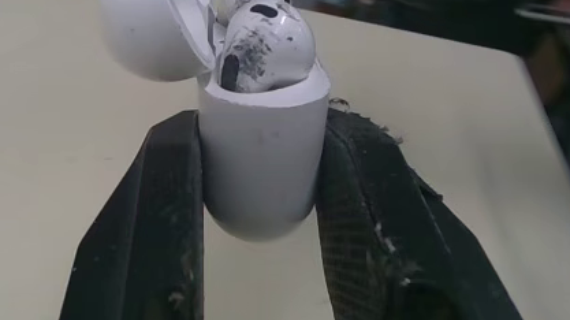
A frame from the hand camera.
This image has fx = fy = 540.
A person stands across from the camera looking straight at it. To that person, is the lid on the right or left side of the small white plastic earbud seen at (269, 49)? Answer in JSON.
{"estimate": "right"}
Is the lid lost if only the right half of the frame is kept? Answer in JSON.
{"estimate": "yes"}
